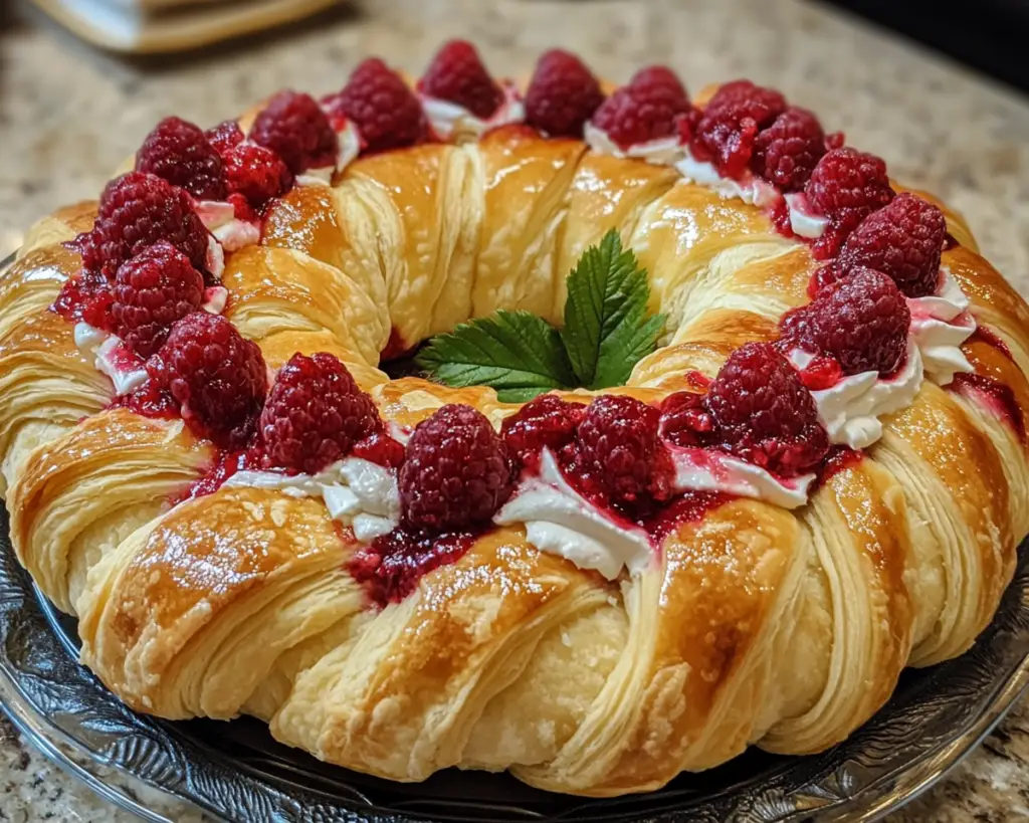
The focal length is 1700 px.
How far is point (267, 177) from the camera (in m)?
0.393
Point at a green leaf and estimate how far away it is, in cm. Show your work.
Location: (608, 315)
Endpoints: (604, 387), (612, 228)
Span in pixels = √((612 - 604)² + (387 - 228)²) = 159 px
Actual span ≈ 3.7 cm
Distance = focal length · actual span / span in pixels = 1700 · 3.7 / 159 = 39.6 cm
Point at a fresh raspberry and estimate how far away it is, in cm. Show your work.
Location: (212, 378)
Endpoints: (181, 319), (246, 443)
Span in pixels = √((246 - 181)² + (443 - 319)²) = 140 px
Actual span ≈ 2.7 cm
Distance = focal length · actual span / span in pixels = 1700 · 2.7 / 140 = 32.8 cm
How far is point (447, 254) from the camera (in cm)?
41.2
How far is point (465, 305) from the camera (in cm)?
42.6
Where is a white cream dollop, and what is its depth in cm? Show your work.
Location: (340, 493)
Endpoints: (234, 473), (399, 506)
Span in pixels = √((399 - 234)² + (506 - 473)²) = 168 px
Actual span ≈ 3.1 cm
Distance = focal length · actual span / span in pixels = 1700 · 3.1 / 168 = 31.4 cm
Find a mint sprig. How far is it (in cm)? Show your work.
Location: (555, 351)
Endpoints: (435, 380), (649, 295)
Span in pixels = √((649 - 435)² + (380 - 295)²) = 230 px
Actual span ≈ 5.3 cm
Distance = focal length · actual span / span in pixels = 1700 · 5.3 / 230 = 39.2 cm
